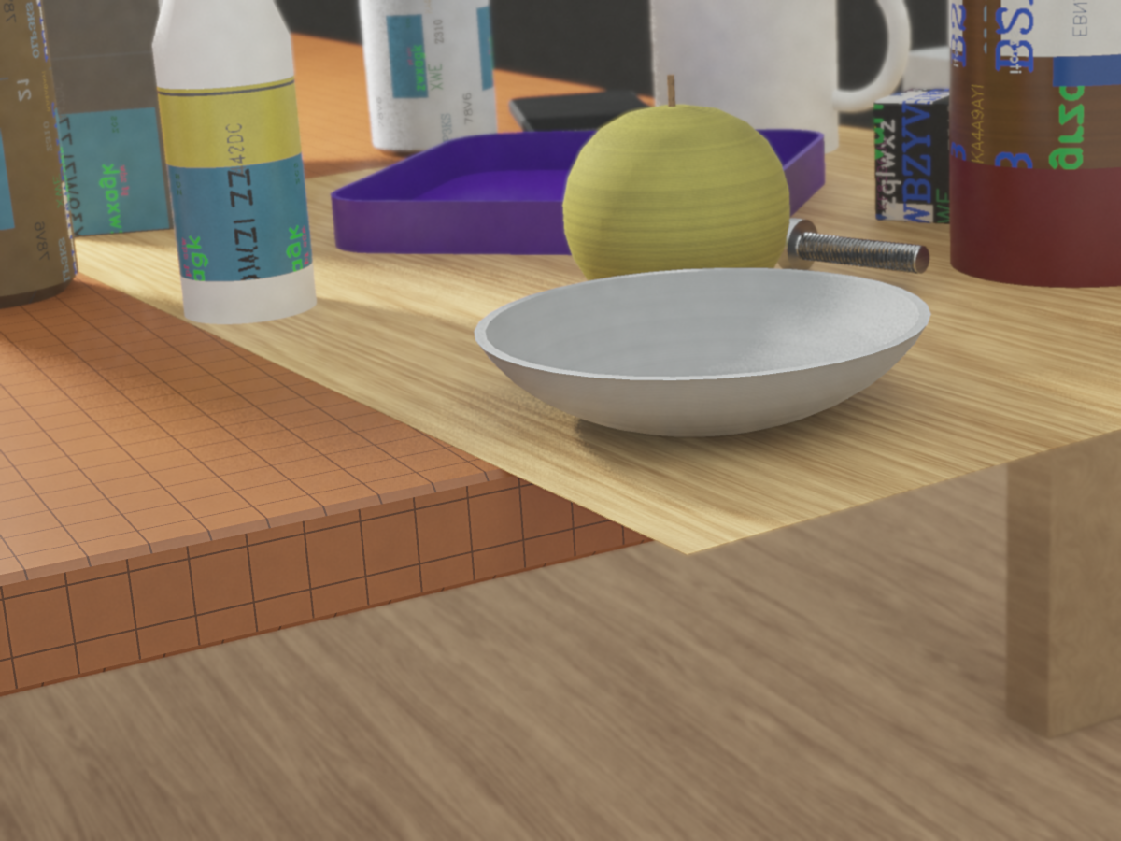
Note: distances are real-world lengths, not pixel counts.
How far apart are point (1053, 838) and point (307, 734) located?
2.956 feet

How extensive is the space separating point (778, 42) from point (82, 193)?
0.326 m

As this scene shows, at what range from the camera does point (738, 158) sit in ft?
1.998

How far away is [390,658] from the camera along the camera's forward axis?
259.6 cm

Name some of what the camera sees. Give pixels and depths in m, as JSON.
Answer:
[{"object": "bolt", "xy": [848, 251], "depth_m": 0.675}]

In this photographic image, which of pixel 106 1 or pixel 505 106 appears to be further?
pixel 505 106

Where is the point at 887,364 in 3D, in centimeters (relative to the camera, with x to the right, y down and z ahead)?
(8.5, -1.4, 50.2)

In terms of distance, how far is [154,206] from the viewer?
0.847 metres

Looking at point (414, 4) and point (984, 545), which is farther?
point (984, 545)

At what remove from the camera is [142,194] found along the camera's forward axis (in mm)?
845

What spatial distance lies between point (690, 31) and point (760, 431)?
17.31 inches

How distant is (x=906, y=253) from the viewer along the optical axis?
2.160 feet

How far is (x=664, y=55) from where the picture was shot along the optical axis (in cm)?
93.3

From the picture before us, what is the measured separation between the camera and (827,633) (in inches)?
101.89

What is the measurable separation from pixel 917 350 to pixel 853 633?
204.1 centimetres

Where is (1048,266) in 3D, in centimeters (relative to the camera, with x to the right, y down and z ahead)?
(16.3, -5.1, 64.8)

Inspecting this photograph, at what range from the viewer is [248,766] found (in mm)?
2313

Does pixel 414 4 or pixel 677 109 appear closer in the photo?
pixel 677 109
